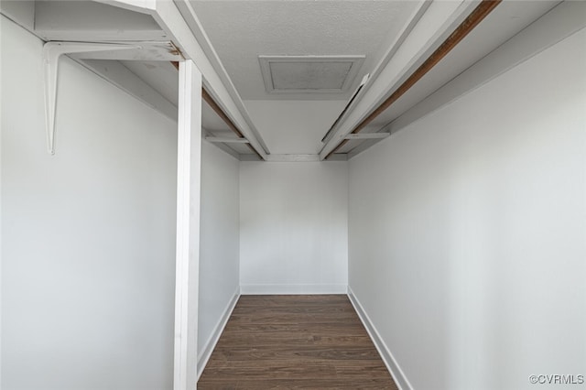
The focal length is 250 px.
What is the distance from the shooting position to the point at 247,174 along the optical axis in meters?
3.52

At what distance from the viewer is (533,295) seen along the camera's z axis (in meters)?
0.83

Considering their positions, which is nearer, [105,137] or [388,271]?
[105,137]

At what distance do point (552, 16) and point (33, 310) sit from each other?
1768 millimetres

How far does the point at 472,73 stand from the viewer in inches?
42.9

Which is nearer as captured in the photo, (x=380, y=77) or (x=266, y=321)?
(x=380, y=77)

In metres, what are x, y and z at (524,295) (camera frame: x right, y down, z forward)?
(0.79, 0.34, 0.86)

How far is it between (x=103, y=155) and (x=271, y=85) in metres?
2.16

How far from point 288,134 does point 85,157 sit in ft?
8.81

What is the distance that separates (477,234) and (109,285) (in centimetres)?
157

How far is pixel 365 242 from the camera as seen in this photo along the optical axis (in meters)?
2.71

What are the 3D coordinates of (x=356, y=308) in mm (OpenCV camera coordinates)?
(757, 1345, 2988)

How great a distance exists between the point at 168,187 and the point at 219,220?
102 centimetres

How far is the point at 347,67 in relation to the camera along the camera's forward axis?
2.32 metres

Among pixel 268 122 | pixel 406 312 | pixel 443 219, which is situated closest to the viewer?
pixel 443 219

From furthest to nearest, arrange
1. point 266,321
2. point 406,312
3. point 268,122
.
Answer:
point 268,122
point 266,321
point 406,312

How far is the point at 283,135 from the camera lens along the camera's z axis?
3.43 m

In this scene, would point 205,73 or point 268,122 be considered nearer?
point 205,73

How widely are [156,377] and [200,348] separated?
0.62 meters

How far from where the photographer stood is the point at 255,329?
8.46 ft

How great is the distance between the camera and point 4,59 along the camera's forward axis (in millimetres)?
663

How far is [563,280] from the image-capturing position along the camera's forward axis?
742 mm

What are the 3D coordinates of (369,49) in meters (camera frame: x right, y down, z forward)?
(0.62, -1.17, 2.03)
